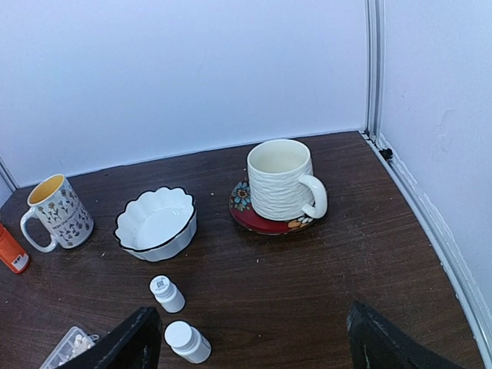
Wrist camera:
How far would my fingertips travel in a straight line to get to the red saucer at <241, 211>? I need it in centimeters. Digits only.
31.8
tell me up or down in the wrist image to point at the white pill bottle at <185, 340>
down
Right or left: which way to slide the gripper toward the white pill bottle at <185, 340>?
left
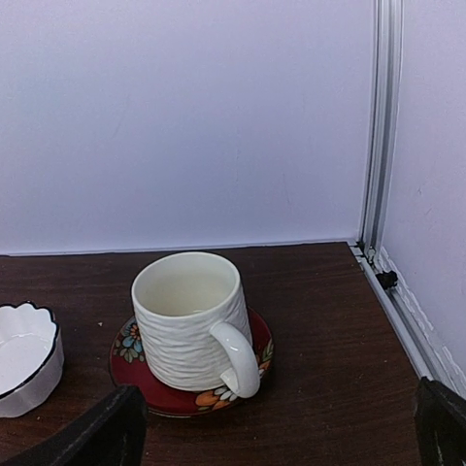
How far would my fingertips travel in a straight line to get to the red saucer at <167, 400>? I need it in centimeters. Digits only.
19.5
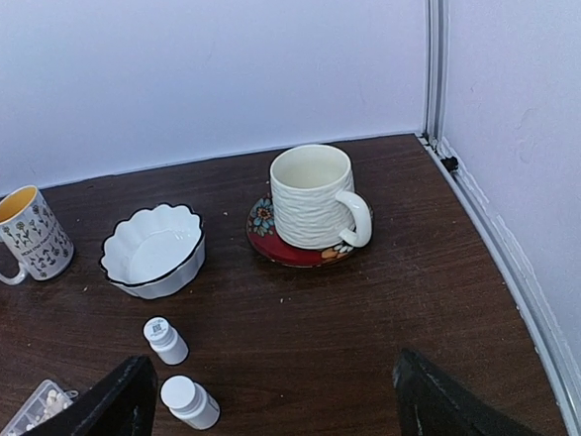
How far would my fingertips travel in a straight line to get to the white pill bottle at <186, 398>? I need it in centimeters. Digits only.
16.8
